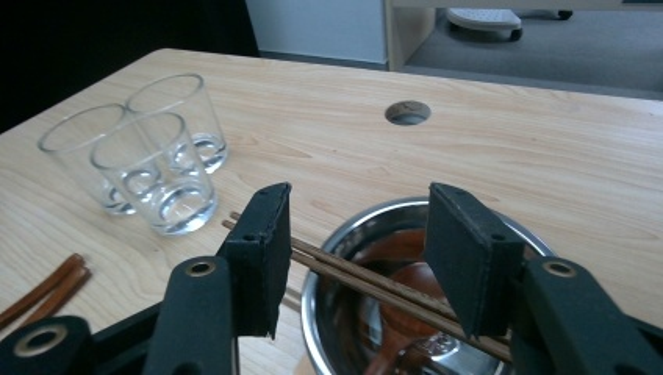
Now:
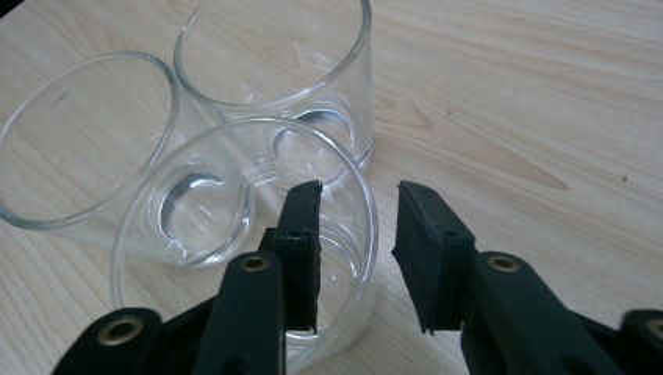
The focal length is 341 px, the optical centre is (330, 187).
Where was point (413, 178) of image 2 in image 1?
[245, 164]
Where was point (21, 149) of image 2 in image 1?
[52, 139]
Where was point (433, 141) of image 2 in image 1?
[257, 149]
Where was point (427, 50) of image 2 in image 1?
[263, 115]
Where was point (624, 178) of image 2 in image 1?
[335, 151]
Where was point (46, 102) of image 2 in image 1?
[65, 124]
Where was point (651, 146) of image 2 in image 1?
[348, 138]
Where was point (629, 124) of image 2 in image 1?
[342, 132]
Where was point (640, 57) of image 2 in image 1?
[353, 109]
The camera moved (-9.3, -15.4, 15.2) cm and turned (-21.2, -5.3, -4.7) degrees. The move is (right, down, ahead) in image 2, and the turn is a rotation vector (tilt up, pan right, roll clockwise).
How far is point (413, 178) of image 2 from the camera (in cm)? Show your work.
Match in image 1: (245, 164)
Lens distortion: small
Without the rotation = (245, 164) rotated by (21.2, 5.3, 4.7) degrees = (279, 23)
Disparity in y = 23 − 178 = -155 px
Pixels from centre = 23 − 187 = -164 px
Depth = (focal length × move down − pixels from centre × move ahead) ÷ disparity = (341 × (-15.4) − (-164) × 15.2) ÷ (-155) = (-5251.4 − (-2492.8)) ÷ (-155) = -2758.6 ÷ (-155) = 17.8 cm
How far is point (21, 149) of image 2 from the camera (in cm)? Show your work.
Match in image 1: (52, 139)
Lens distortion: small
Without the rotation = (52, 139) rotated by (21.2, 5.3, 4.7) degrees = (77, -19)
Disparity in y = -19 − 149 = -168 px
Pixels from centre = -19 − 187 = -206 px
Depth = (focal length × move down − pixels from centre × move ahead) ÷ disparity = (341 × (-15.4) − (-206) × 15.2) ÷ (-168) = (-5251.4 − (-3131.2)) ÷ (-168) = -2120.2 ÷ (-168) = 12.6 cm
